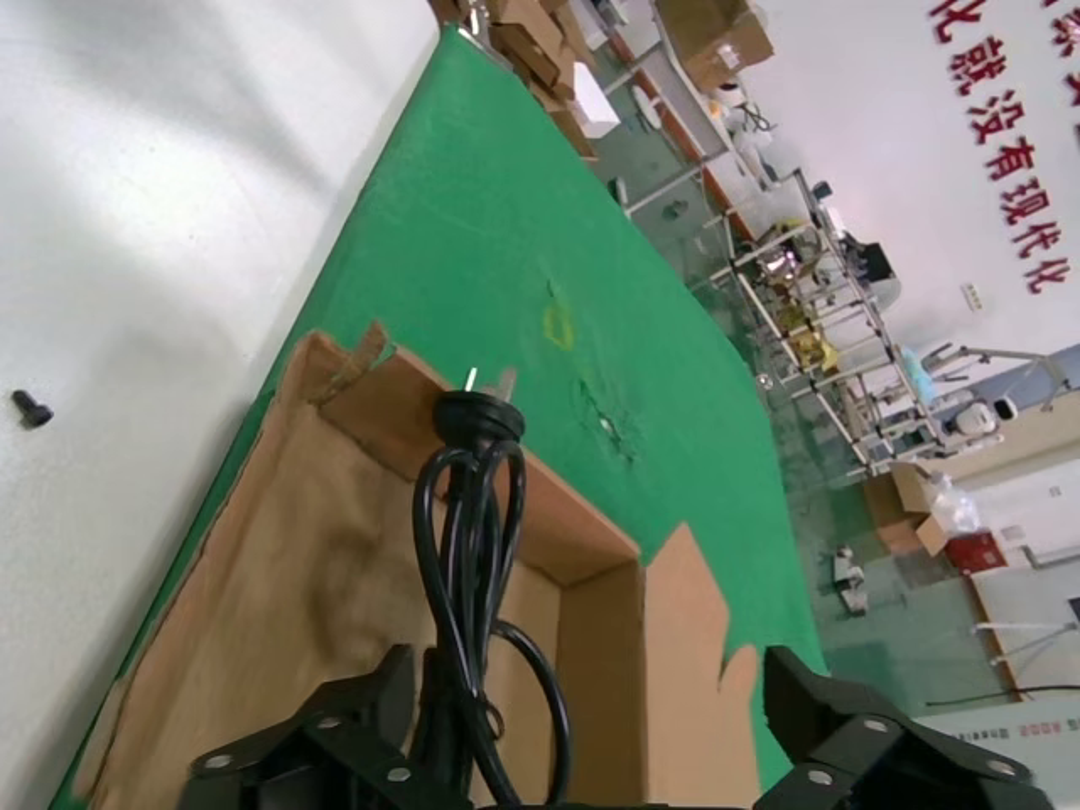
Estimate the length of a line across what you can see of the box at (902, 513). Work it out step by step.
Physical size ≈ 58.8 cm
Endpoints: (886, 473), (917, 548)
Apparent size = √((917 - 886)² + (548 - 473)²) = 81 px
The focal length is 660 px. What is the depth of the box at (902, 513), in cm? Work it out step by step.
Depth = focal length · physical size / apparent size = 660 · 58.8 / 81 = 479.1 cm
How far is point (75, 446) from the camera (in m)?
0.210
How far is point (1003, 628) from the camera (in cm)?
578.2
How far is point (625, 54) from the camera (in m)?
4.304
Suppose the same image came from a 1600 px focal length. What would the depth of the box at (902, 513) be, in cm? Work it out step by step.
Depth = focal length · physical size / apparent size = 1600 · 58.8 / 81 = 1161.5 cm
